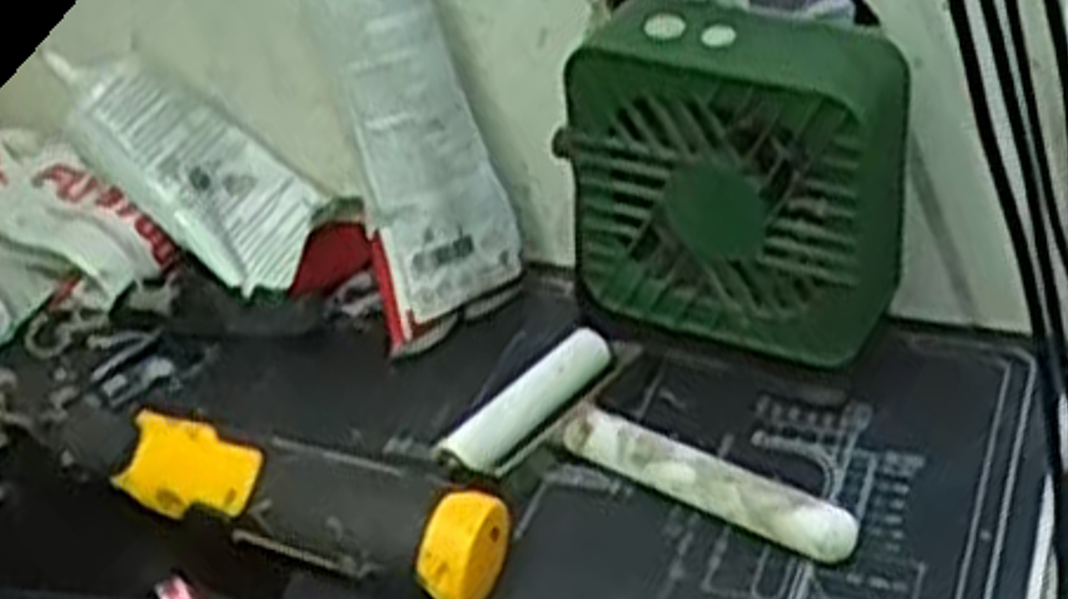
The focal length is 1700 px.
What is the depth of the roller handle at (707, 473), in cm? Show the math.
Endpoints: (562, 422), (858, 544)
Actual size: about 9.2 cm
Size in pixels = sqrt((858 - 562)^2 + (544 - 422)^2) = 320 px
Distance = focal length * actual size / size in pixels = 1700 * 9.2 / 320 = 48.9 cm
